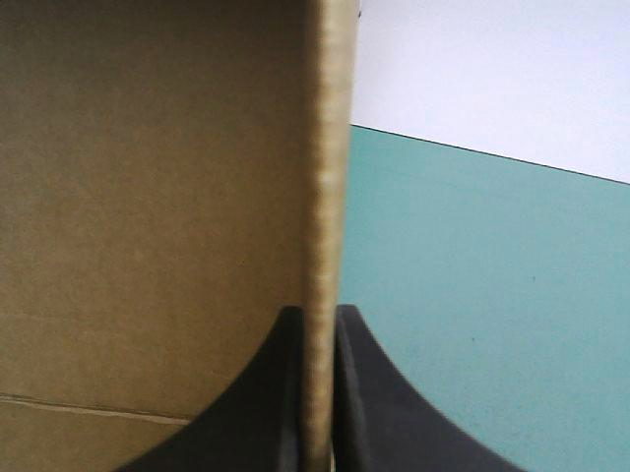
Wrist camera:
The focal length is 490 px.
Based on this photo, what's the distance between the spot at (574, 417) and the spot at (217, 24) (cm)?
40.8
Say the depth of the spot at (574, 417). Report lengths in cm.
39.5
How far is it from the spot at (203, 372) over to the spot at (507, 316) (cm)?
33.8
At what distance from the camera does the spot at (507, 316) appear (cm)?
44.1
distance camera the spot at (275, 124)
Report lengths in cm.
15.6
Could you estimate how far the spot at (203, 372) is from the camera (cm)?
18.4
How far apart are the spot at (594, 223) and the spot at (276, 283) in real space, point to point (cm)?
43.0
